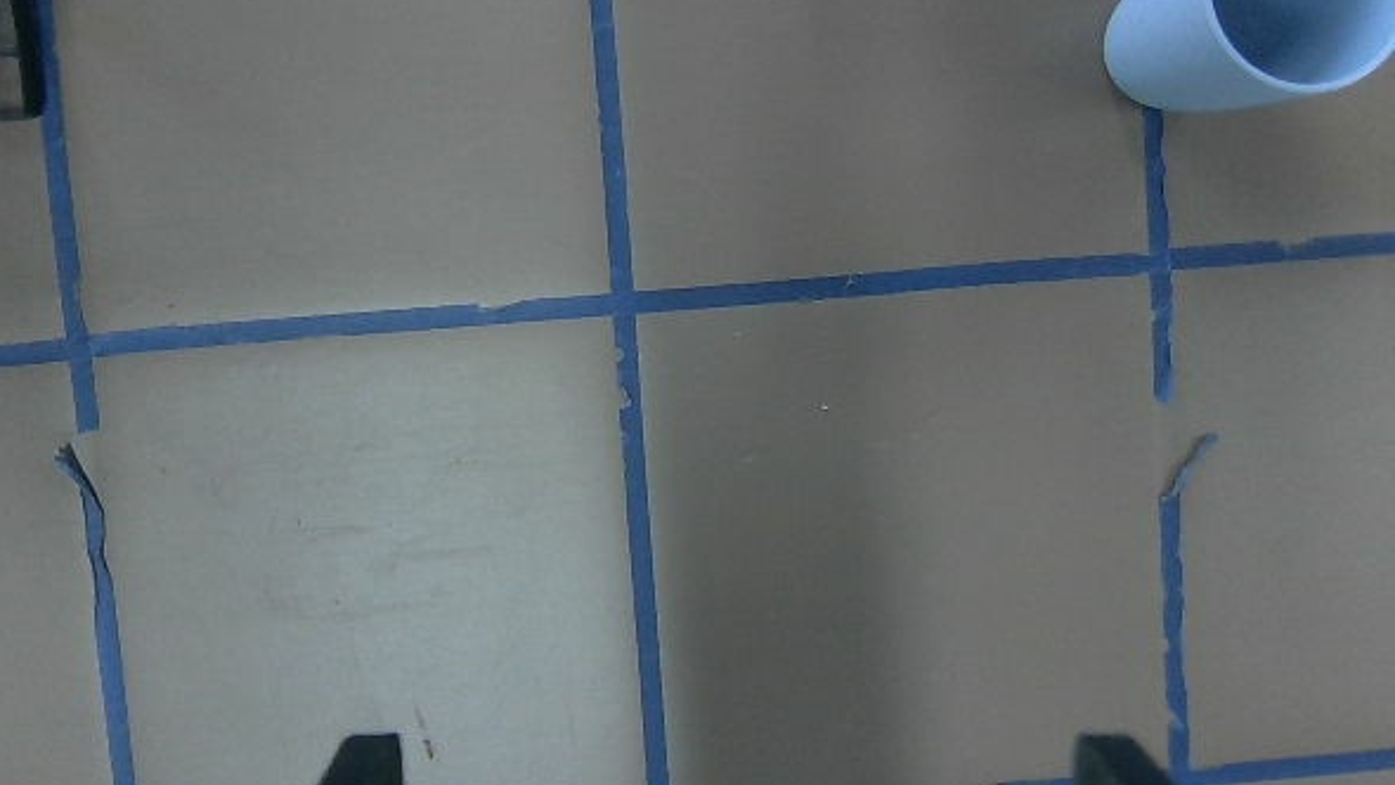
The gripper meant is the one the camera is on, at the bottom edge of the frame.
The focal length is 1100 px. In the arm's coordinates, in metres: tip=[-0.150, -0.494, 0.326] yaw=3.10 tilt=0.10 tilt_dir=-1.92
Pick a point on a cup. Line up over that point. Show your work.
Cup: at (1266, 8)
Where the gripper would land: (657, 483)
Offset right in the image ~ 0.256 m
Offset up in the image ~ 0.196 m
Image right, in the arm's axes = (cos(yaw), sin(yaw)) = (cos(3.10), sin(3.10)) = (-0.999, 0.042)
Image up, in the arm's axes = (-sin(yaw), cos(yaw)) = (-0.042, -0.999)
Move = offset right * image right + offset up * image up = 0.256 * (-0.999, 0.042) + 0.196 * (-0.042, -0.999) = (-0.264, -0.185) m
Goal = tip + move = (-0.150, -0.494) + (-0.264, -0.185) = (-0.414, -0.679) m
Distance to move = sqrt((-0.264)**2 + (-0.185)**2) = 0.322 m
Lined up before the move (within 0.02 m)? 0.322 >= 0.02, so no
